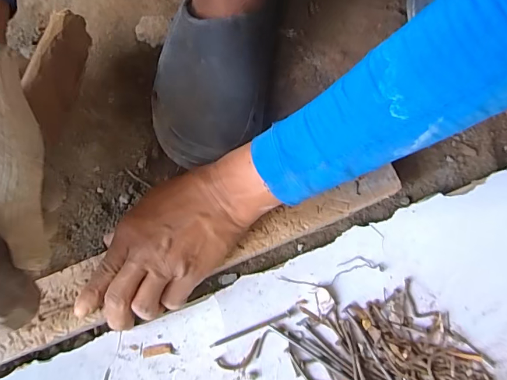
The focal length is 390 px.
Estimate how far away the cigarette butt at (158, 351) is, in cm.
34.5
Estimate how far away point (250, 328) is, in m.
0.348
